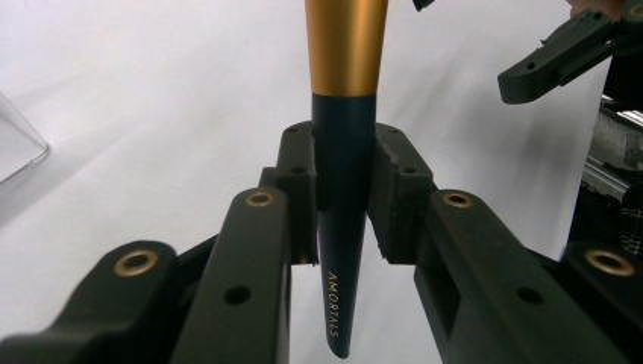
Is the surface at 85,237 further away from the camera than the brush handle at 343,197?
Yes.
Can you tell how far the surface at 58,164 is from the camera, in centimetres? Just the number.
19.2
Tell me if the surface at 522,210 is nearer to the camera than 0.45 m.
Yes.
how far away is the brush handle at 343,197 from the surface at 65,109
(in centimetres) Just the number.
21.1
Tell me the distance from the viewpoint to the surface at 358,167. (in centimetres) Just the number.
9.9
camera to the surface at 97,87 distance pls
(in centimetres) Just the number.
22.5
